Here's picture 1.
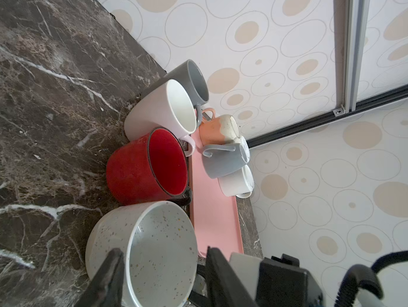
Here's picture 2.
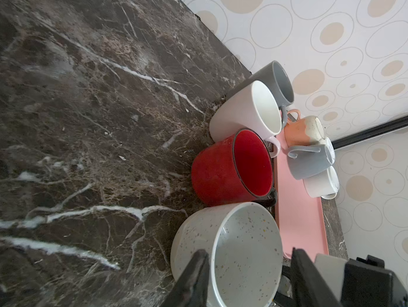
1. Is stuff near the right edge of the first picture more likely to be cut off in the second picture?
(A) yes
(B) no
(A) yes
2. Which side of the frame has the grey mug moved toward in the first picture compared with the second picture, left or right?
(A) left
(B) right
(A) left
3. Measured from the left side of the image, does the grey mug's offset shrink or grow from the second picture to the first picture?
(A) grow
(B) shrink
(B) shrink
